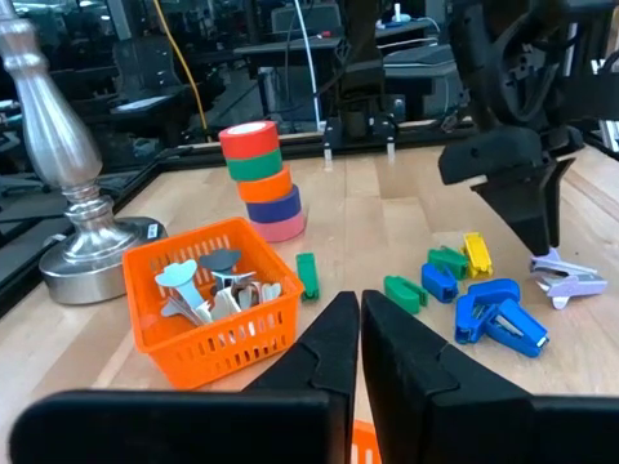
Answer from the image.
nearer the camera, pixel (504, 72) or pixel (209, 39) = Pixel (504, 72)
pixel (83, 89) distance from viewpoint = 109 inches
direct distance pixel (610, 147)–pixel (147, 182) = 28 inches
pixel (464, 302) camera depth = 12 inches
